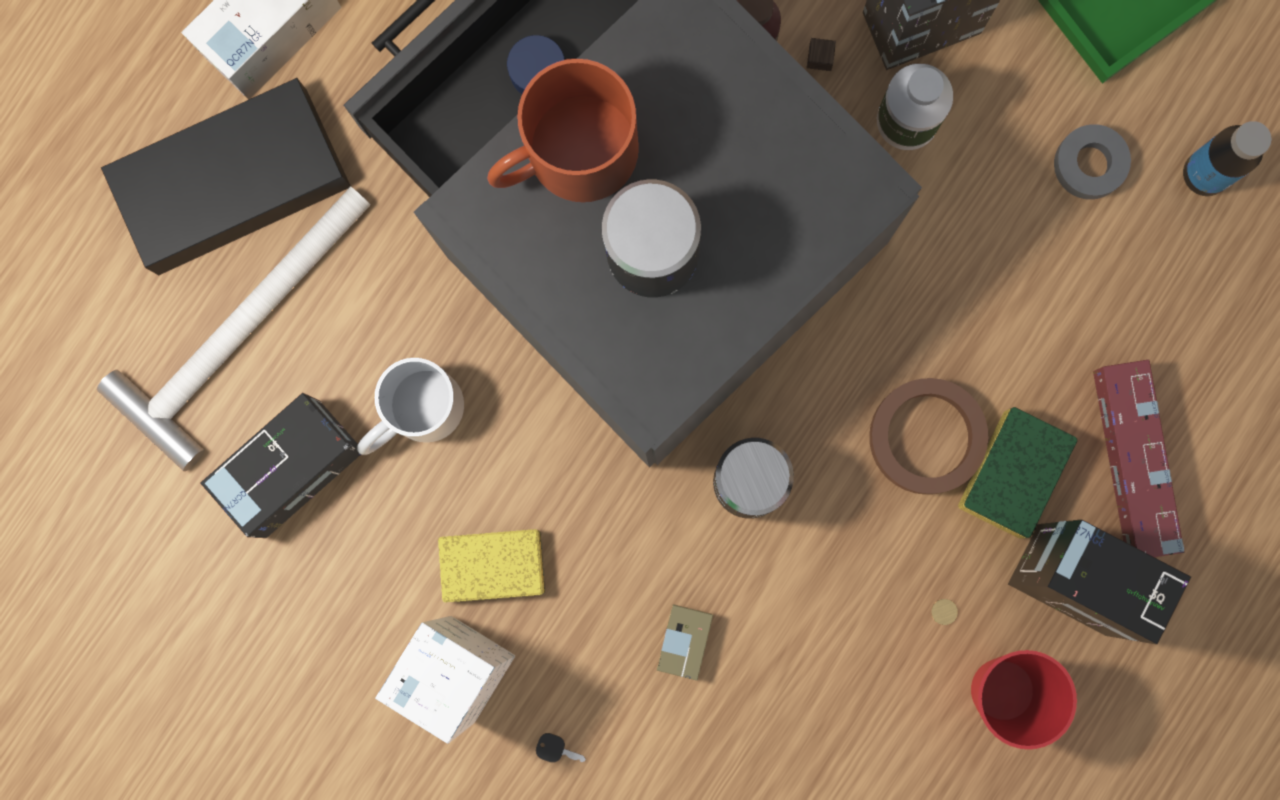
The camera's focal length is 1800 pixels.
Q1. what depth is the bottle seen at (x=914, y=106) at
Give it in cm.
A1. 157 centimeters

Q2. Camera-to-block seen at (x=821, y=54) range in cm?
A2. 165 centimeters

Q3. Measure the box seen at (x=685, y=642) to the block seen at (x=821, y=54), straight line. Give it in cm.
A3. 55 centimeters

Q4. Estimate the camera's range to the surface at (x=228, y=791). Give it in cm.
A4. 163 centimeters

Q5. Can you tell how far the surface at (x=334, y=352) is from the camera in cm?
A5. 166 centimeters

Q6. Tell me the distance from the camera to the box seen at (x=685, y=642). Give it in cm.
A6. 160 centimeters

